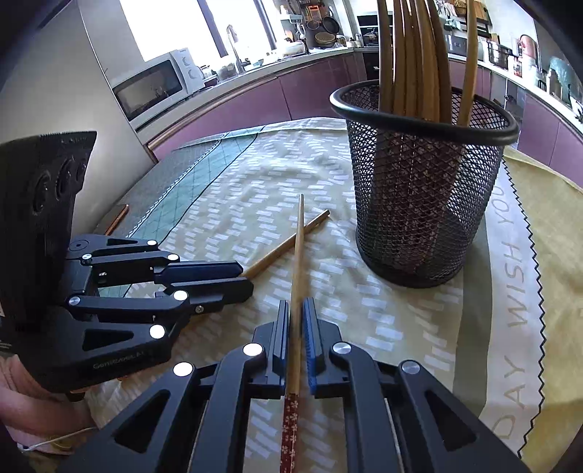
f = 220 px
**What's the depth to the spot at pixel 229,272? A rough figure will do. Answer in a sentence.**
From the viewpoint of this photo, the spot at pixel 229,272 is 15 centimeters away.

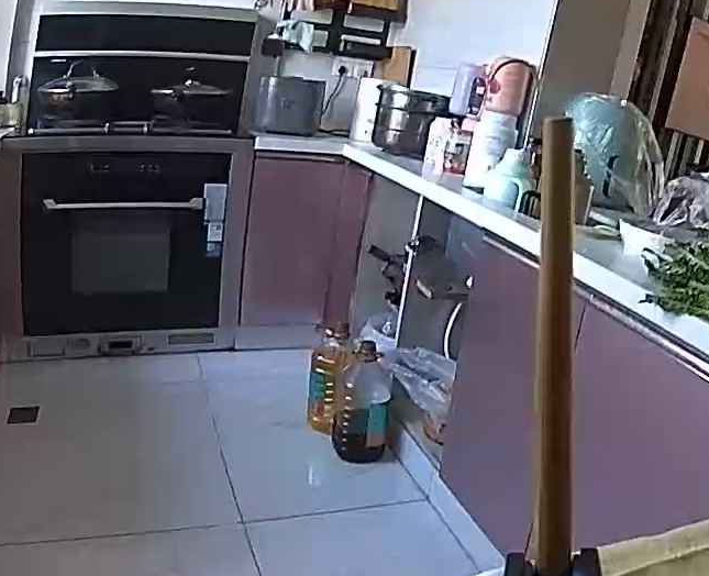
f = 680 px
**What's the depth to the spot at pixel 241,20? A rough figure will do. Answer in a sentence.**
From the viewpoint of this photo, the spot at pixel 241,20 is 258 centimeters away.

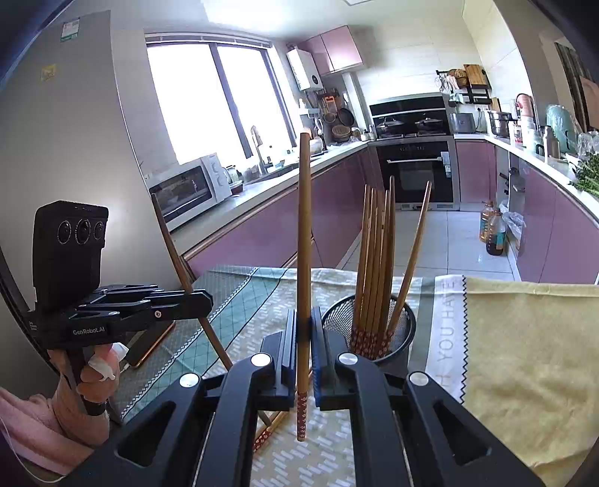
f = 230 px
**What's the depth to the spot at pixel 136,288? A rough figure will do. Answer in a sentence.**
From the viewpoint of this photo, the spot at pixel 136,288 is 17 centimeters away.

